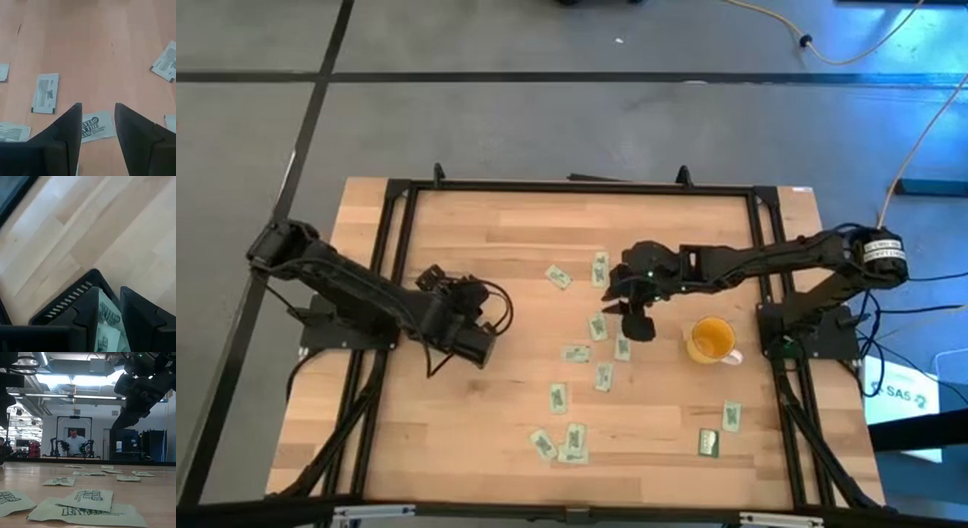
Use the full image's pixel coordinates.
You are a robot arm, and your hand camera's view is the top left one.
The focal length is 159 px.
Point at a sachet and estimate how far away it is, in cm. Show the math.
Location: (94, 126)
Opposite edges: (95, 112), (99, 139)
Size in the image = sqrt((99 - 95)^2 + (139 - 112)^2) = 27 px
True size ≈ 3.4 cm
Distance = focal length * true size / size in the image = 159 * 3.4 / 27 = 20.0 cm
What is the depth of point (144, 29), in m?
0.258
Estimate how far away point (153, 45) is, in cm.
24.3
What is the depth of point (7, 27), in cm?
29.7
